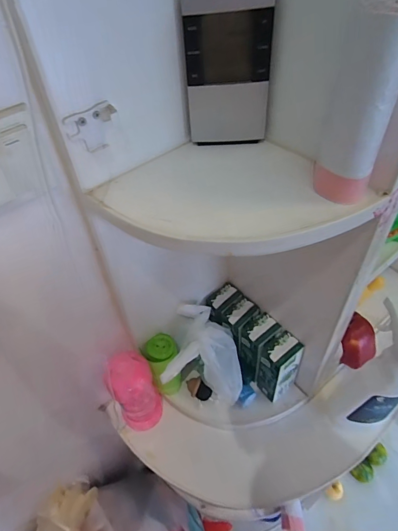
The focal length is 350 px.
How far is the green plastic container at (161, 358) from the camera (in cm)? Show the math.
Endpoints: (153, 335), (178, 391)
True size ≈ 10.6 cm
Size in the image = √((178 - 153)² + (391 - 335)²) = 61 px
Depth = focal length · true size / size in the image = 350 · 10.6 / 61 = 60.8 cm
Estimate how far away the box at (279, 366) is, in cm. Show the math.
Endpoints: (289, 331), (266, 398)
True size ≈ 11.7 cm
Size in the image = √((289 - 266)² + (398 - 331)²) = 71 px
Depth = focal length · true size / size in the image = 350 · 11.7 / 71 = 57.7 cm
